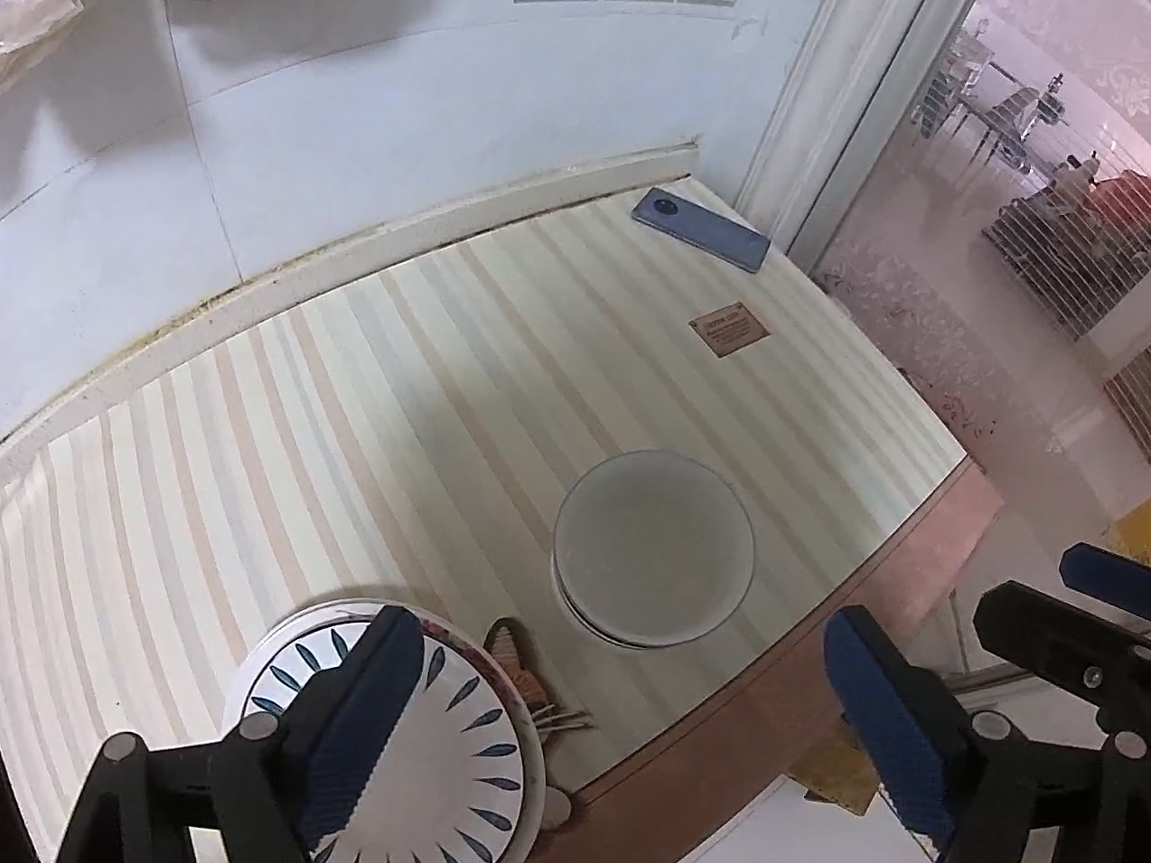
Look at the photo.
grip width for the plain white bowl at column 654, row 557 (metres) = 0.117
far object the plain white bowl at column 654, row 557 vs the small brown label = small brown label
farthest of the larger white plate at column 448, row 813 and the blue phone = blue phone
